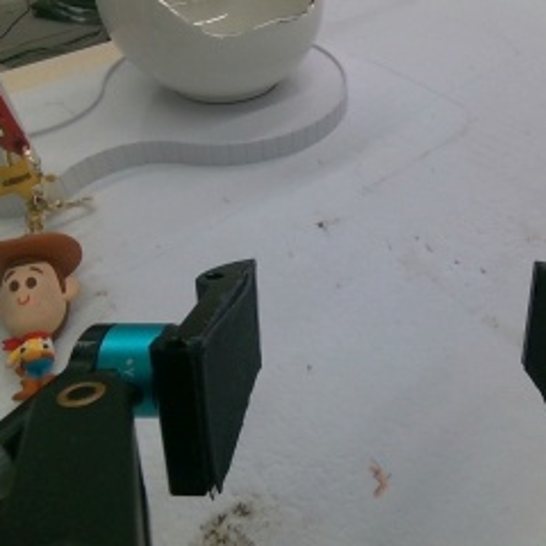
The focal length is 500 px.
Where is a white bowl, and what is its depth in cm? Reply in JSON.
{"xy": [217, 48], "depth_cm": 27.1}
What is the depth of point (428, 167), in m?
0.311
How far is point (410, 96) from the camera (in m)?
0.370
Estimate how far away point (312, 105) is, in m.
0.327
